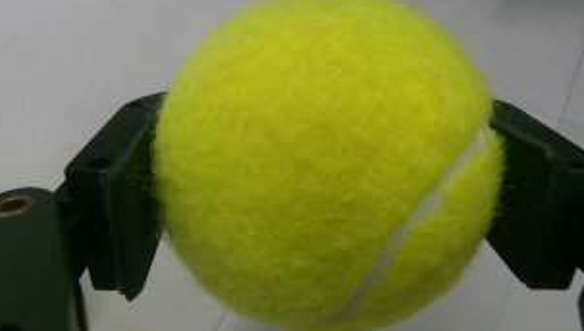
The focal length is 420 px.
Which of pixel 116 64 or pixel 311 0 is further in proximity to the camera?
pixel 116 64

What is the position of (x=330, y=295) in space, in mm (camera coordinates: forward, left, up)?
(73, -7, -23)

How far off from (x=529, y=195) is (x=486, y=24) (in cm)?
18.6

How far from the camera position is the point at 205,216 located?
0.075 meters

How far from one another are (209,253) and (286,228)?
0.017 metres

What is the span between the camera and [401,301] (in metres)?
0.076

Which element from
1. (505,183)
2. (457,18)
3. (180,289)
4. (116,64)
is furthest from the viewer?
(457,18)

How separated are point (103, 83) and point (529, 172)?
0.636 feet

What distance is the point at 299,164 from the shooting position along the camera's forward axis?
68 millimetres

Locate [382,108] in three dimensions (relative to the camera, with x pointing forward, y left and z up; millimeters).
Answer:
(68, -15, 9)

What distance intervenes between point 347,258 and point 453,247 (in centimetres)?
2.0

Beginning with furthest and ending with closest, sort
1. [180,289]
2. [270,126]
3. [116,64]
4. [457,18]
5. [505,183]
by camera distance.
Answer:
[457,18]
[116,64]
[180,289]
[505,183]
[270,126]

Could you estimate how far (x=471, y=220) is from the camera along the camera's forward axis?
0.245ft

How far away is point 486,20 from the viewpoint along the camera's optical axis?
0.777ft

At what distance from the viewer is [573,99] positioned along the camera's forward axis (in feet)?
0.690

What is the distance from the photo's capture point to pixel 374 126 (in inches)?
2.68

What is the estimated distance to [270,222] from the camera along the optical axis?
0.070 m

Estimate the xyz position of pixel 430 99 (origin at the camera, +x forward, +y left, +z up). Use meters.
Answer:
(0.071, -0.024, 0.011)

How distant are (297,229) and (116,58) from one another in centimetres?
18.6

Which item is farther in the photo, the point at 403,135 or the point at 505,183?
the point at 505,183

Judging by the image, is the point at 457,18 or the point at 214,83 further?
the point at 457,18

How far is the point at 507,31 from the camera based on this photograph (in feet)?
0.763
